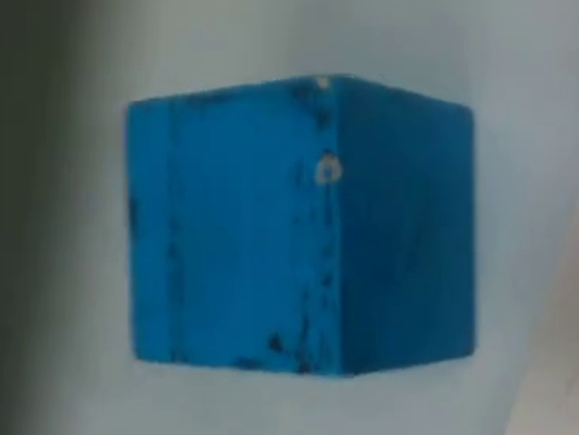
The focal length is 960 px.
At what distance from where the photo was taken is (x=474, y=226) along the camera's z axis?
206 millimetres

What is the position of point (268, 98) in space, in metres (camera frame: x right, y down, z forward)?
(-0.004, -0.021, 0.170)

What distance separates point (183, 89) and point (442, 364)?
10.5 cm

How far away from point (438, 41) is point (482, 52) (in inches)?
0.48

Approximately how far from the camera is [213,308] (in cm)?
17.7

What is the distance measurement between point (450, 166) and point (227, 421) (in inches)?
3.87

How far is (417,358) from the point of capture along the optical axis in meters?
0.182

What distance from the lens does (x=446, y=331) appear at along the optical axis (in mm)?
192

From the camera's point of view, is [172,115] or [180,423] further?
[180,423]

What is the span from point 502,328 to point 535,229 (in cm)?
2.2

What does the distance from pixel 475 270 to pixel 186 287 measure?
0.063 meters

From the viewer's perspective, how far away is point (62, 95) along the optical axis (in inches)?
11.75

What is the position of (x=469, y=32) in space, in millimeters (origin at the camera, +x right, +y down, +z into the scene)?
(39, -40, 214)

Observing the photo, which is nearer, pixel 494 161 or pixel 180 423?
pixel 494 161

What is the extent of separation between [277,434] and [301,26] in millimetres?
102

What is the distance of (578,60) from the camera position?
7.71 inches

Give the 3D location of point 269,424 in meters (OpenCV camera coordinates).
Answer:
(-0.005, 0.053, 0.243)

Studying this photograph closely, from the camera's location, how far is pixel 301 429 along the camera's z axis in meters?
0.236

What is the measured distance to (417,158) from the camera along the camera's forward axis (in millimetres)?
184

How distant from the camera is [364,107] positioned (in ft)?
0.552
